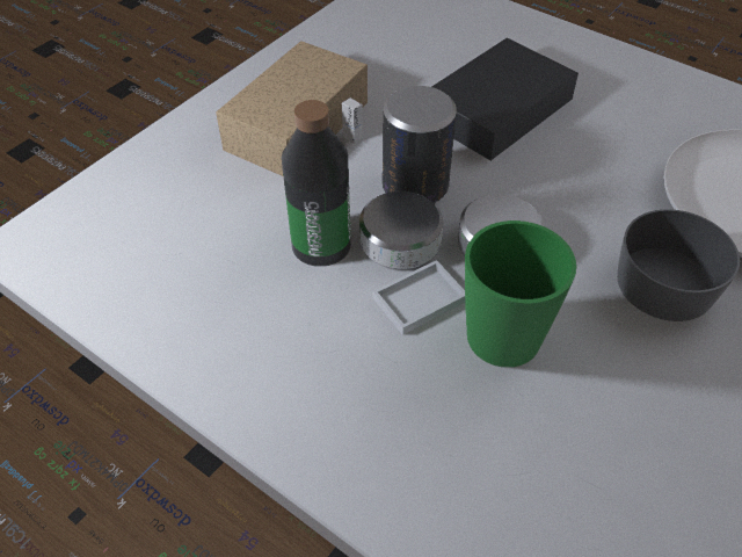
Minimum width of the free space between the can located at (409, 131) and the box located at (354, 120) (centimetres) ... 6.2 cm
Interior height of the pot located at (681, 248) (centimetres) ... 4.8 cm
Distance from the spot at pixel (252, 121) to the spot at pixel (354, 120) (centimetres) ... 11.7 cm
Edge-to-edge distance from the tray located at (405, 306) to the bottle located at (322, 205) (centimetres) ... 5.9 cm
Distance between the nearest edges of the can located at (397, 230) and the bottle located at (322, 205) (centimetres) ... 0.9 cm
